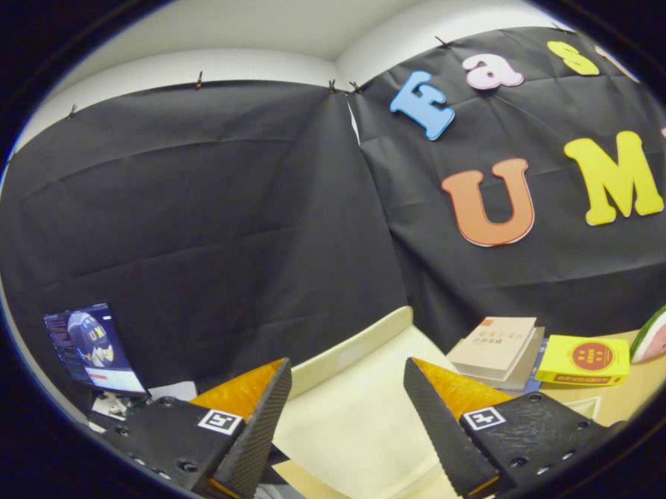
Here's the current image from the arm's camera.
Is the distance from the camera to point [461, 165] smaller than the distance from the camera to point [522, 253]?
no

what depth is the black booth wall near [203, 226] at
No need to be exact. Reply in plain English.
That's 709mm.

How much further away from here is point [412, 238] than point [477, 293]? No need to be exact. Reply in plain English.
I'd say 184mm.

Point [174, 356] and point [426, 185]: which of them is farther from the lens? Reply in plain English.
That's point [426, 185].

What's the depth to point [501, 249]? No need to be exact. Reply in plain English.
Point [501, 249] sits about 687mm away.

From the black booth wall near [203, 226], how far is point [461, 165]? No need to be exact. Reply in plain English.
Estimated: 938mm.

